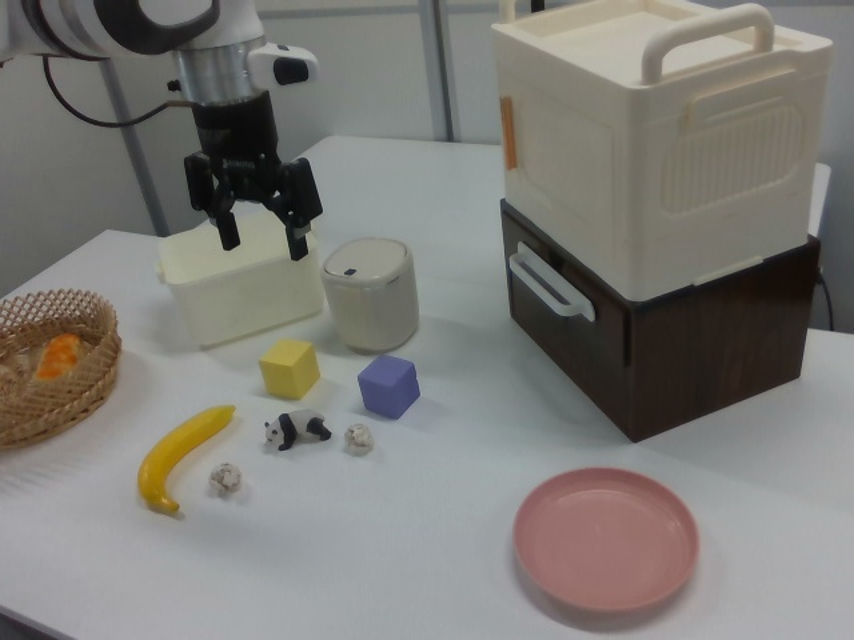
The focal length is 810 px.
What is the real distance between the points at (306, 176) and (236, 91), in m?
0.101
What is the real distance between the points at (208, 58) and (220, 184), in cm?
13.7
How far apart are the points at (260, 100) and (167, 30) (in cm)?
13.8
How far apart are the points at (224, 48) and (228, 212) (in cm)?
19.5
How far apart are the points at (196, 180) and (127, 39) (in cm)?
21.3
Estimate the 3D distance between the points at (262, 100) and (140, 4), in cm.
16.5
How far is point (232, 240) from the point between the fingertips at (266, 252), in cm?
4.5
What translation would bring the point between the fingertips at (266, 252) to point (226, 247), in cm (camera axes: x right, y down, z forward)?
-4.5, -0.7, 1.0
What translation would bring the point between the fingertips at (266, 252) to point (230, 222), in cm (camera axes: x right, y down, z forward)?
-4.0, -3.3, 0.8
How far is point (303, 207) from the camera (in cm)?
78.4
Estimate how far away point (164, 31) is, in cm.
64.8
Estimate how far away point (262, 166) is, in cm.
78.5
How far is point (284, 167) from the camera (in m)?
0.770
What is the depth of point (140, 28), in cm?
63.5
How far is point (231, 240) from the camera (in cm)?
87.0
